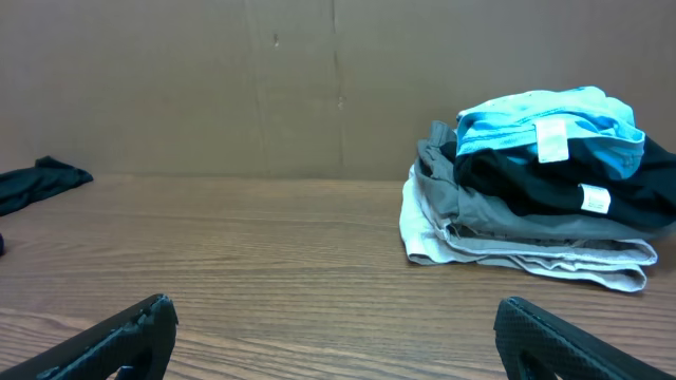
Could you estimate how far the spot at pixel (243, 159) is from the camera (cm)? The z-distance from the camera to the spot at pixel (243, 159) is 67.9 centimetres.
Would you say the spot at pixel (409, 60) or the spot at pixel (169, 264) is farther from the camera? Of the spot at pixel (409, 60) and the spot at pixel (169, 264), the one sitting further away is the spot at pixel (409, 60).
If I'm looking through this camera, how far away is the spot at pixel (595, 263) (cm)? The range from the camera to the spot at pixel (595, 263) is 36.8 centimetres.
What's the range from the camera to the spot at pixel (455, 345) (cm)? From where the picture was taken, the spot at pixel (455, 345) is about 30.2 centimetres away.
Calculate the distance from the spot at pixel (243, 159) to the spot at pixel (269, 230). I need it in cm. The actual distance between the spot at pixel (243, 159) and the spot at pixel (269, 230) is close to 23.5 centimetres.
Camera distance of the spot at pixel (269, 230) (cm)? The spot at pixel (269, 230) sits 49.5 centimetres from the camera.
